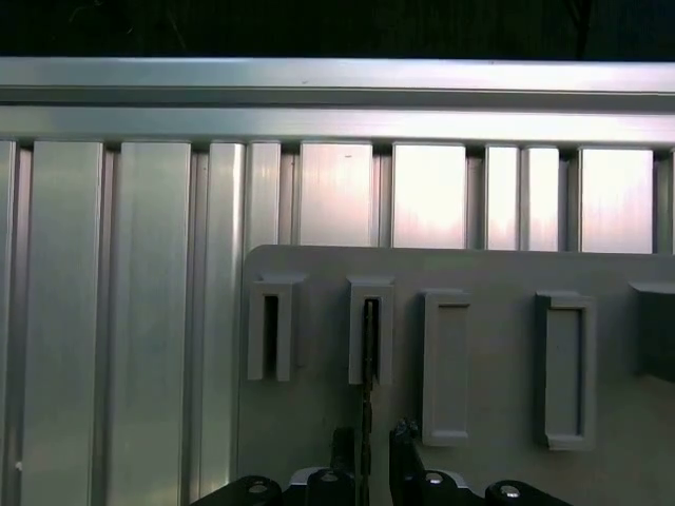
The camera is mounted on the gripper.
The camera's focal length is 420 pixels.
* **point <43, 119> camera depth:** 7.1 inches
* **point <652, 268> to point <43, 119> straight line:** 10.5 inches
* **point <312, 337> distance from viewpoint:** 6.7 inches
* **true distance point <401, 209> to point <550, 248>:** 2.6 inches
